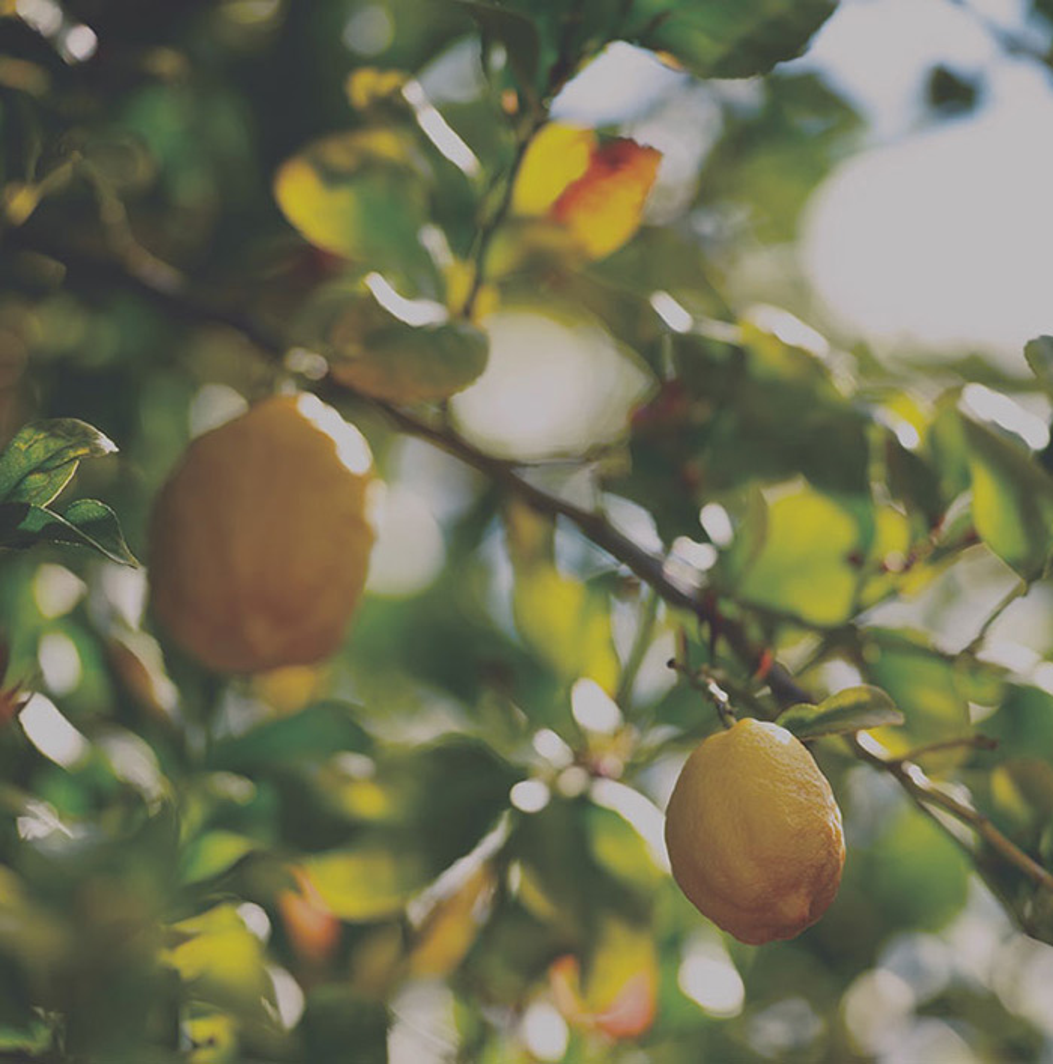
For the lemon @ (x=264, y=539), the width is 6.8 cm.
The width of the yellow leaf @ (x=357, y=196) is 4.1 cm.
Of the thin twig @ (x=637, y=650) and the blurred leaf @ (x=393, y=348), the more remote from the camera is the thin twig.
